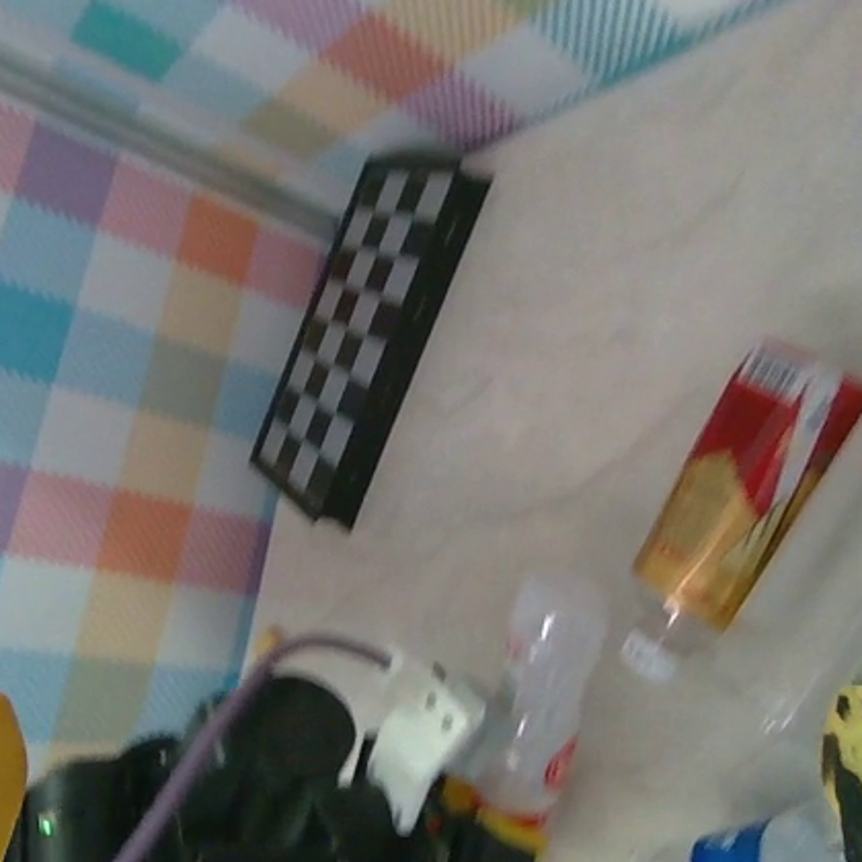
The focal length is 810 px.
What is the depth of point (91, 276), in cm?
84.9
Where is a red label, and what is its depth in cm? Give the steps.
Position in the image: (752, 485)
Opposite edges: (688, 457), (792, 522)
Apparent size = sqrt((792 - 688)^2 + (522 - 457)^2) = 123 px
Actual size ≈ 5.8 cm
Depth = focal length * actual size / apparent size = 810 * 5.8 / 123 = 38.2 cm
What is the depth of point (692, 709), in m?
0.444
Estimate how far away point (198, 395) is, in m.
0.911
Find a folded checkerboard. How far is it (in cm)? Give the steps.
Position in the image: (366, 333)
Opposite edges: (295, 503), (436, 153)
Apparent size = sqrt((436 - 295)^2 + (503 - 153)^2) = 377 px
Actual size ≈ 35.6 cm
Depth = focal length * actual size / apparent size = 810 * 35.6 / 377 = 76.5 cm
